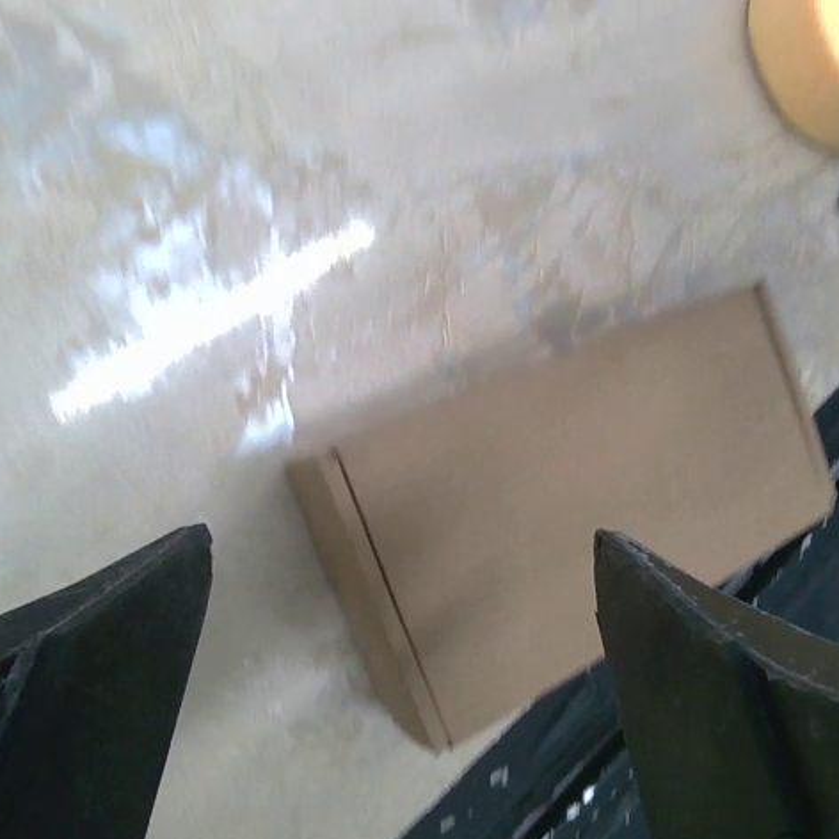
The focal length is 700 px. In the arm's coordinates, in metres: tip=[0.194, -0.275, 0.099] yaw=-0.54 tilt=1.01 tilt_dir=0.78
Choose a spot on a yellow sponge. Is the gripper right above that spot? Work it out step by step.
Yellow sponge: pixel (836, 59)
Where the gripper would land: (347, 538)
Error right in the picture ≈ 0.225 m
Error up in the picture ≈ 0.210 m
Picture right, in the arm's axes = (cos(yaw), sin(yaw)) = (cos(-0.54), sin(-0.54)) = (0.858, -0.514)
Picture up, in the arm's axes = (-sin(yaw), cos(yaw)) = (0.514, 0.858)
Move = error right × picture right + error up × picture up = 0.225 × (0.858, -0.514) + 0.210 × (0.514, 0.858) = (0.301, 0.065) m
Goal = tip + move = (0.194, -0.275) + (0.301, 0.065) = (0.495, -0.210) m
Length of the move = √(0.301² + 0.065²) = 0.308 m
Lined up (within 0.02 m)? 0.308 ≥ 0.02, so no
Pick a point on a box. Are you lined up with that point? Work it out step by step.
Box: pixel (669, 434)
Where the gripper would land: (347, 538)
Error right in the picture ≈ 0.110 m
Error up in the picture ≈ 0.033 m
Picture right, in the arm's axes = (cos(yaw), sin(yaw)) = (cos(-0.54), sin(-0.54)) = (0.858, -0.514)
Picture up, in the arm's axes = (-sin(yaw), cos(yaw)) = (0.514, 0.858)
Move = error right × picture right + error up × picture up = 0.110 × (0.858, -0.514) + 0.033 × (0.514, 0.858) = (0.111, -0.028) m
Goal = tip + move = (0.194, -0.275) + (0.111, -0.028) = (0.305, -0.303) m
Length of the move = √(0.111² + (-0.028)²) = 0.114 m
Lined up (within 0.02 m)? 0.114 ≥ 0.02, so no
